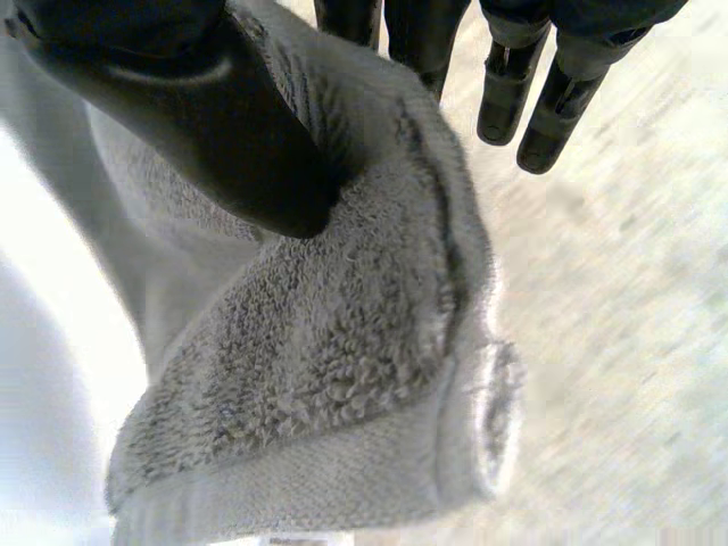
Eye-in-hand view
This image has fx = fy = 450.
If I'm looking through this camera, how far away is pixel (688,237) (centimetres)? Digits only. 52.1
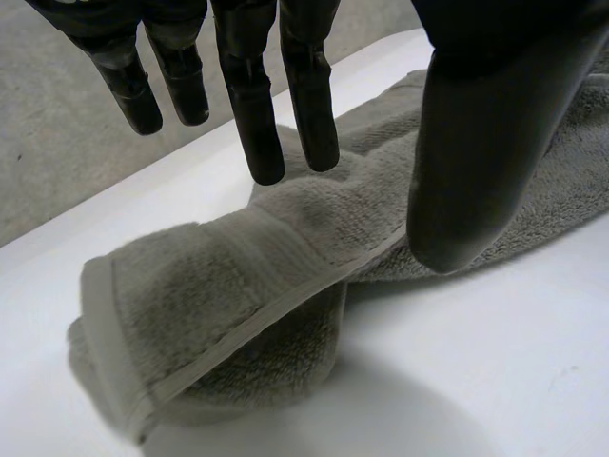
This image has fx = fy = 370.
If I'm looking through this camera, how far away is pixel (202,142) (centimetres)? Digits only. 68.5
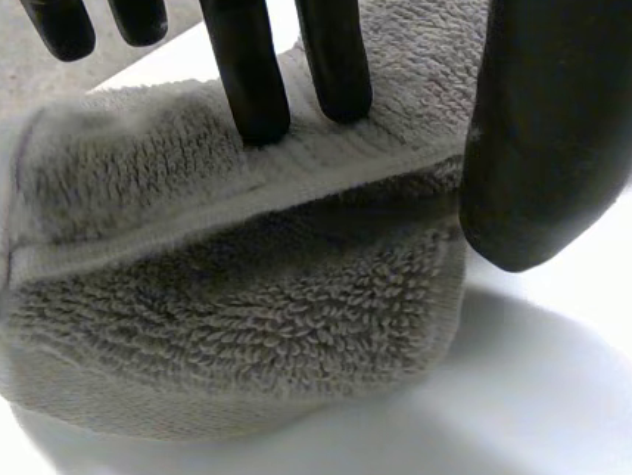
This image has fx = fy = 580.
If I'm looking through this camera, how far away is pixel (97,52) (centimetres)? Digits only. 61.4
